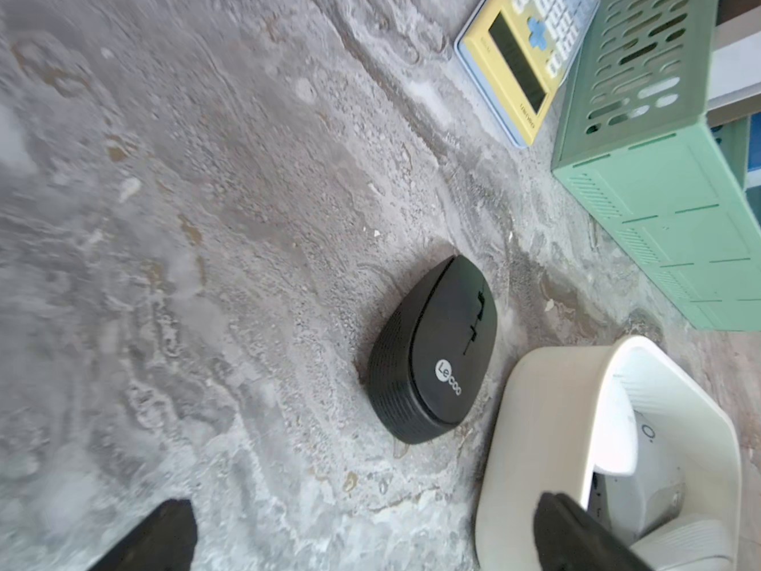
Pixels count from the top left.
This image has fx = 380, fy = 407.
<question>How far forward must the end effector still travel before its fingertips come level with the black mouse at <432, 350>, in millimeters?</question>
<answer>85 mm</answer>
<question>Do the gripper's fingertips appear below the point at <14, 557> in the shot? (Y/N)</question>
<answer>N</answer>
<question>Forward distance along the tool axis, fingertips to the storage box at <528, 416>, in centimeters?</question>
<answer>9.7 cm</answer>
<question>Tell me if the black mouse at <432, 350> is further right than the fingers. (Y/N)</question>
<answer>Y</answer>
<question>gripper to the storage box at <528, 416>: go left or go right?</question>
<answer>Right</answer>
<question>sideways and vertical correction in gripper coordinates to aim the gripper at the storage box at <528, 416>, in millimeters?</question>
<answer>Right: 89 mm, down: 64 mm</answer>
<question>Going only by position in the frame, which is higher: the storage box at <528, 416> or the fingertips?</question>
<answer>The storage box at <528, 416></answer>
